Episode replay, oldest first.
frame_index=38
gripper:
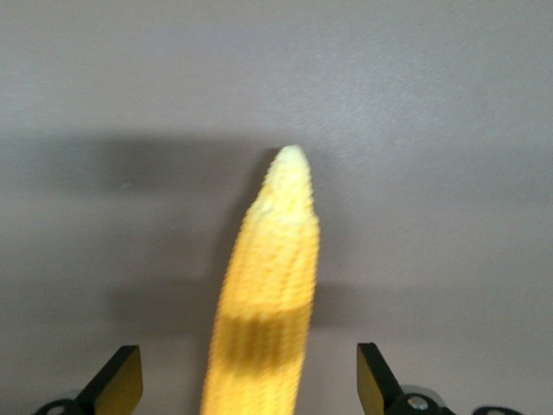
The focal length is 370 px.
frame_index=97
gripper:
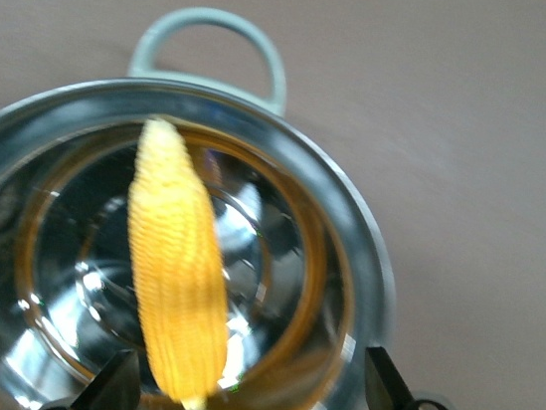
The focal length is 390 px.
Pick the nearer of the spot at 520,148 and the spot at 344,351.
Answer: The spot at 344,351.
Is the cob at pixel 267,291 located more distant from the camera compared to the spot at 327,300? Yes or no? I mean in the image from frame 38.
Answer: No.
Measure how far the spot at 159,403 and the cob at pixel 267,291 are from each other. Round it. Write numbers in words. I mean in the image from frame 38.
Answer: Twelve centimetres.
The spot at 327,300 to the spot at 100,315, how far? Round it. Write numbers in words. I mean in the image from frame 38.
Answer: Thirteen centimetres.
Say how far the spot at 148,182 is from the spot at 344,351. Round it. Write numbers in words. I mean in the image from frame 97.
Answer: Fourteen centimetres.
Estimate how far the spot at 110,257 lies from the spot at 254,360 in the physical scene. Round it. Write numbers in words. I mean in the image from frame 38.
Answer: Ten centimetres.
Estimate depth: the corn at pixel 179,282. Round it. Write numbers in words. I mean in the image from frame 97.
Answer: Twenty-one centimetres.
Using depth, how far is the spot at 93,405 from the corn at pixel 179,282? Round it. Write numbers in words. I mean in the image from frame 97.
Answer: Ten centimetres.
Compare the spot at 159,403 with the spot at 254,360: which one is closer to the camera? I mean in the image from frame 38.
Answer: The spot at 254,360.
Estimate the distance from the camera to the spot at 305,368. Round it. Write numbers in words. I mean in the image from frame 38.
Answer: Twenty-one centimetres.
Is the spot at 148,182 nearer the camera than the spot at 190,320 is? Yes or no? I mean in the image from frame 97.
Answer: Yes.
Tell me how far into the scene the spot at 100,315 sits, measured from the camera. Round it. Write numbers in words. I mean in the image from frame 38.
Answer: Twenty centimetres.
